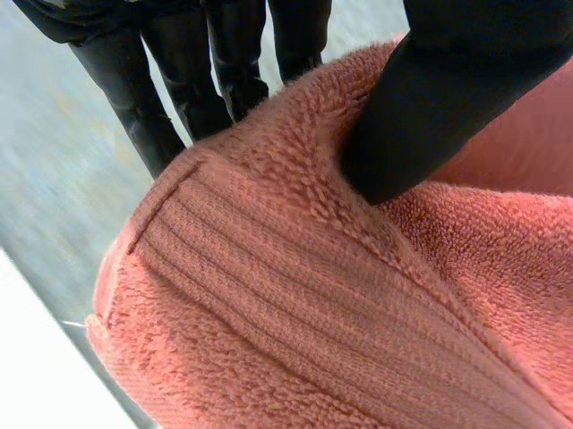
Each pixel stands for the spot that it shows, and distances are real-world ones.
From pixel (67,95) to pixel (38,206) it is 20.7 cm.
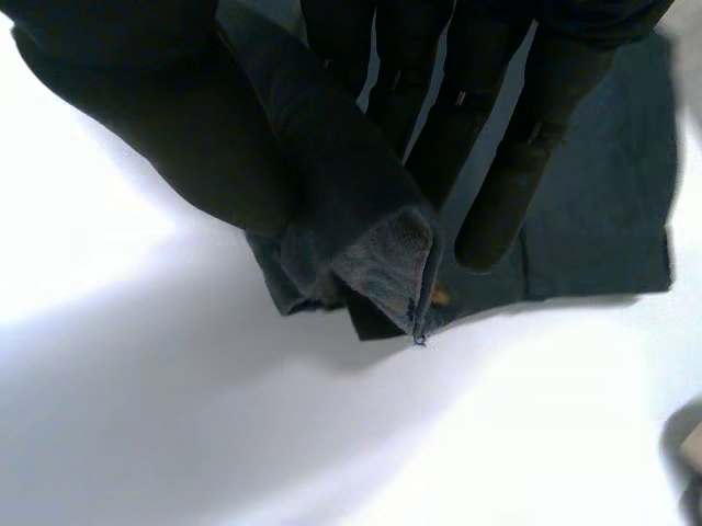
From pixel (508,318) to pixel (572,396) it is 6.5 cm.
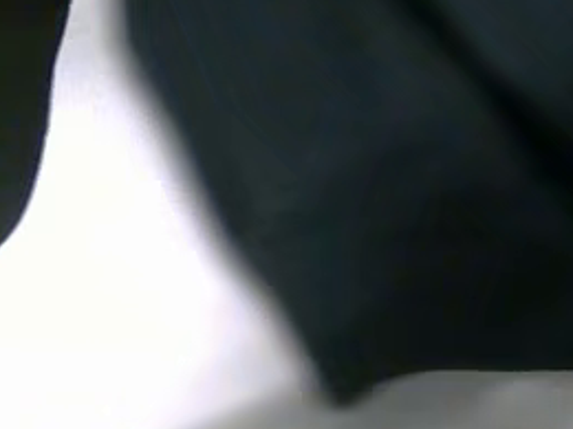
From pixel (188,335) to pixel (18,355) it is 3.8 cm.
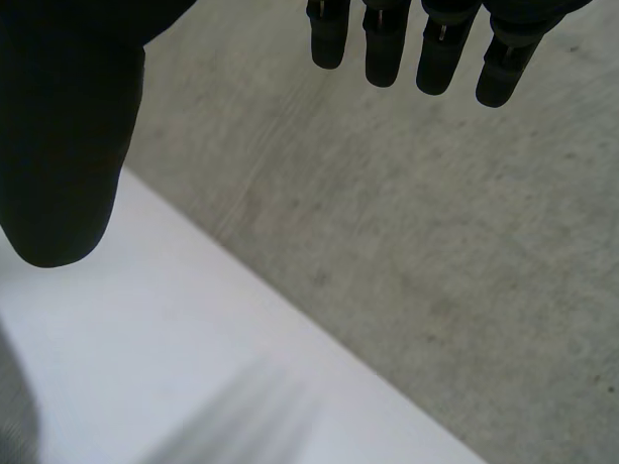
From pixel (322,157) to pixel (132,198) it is 34.0 cm.
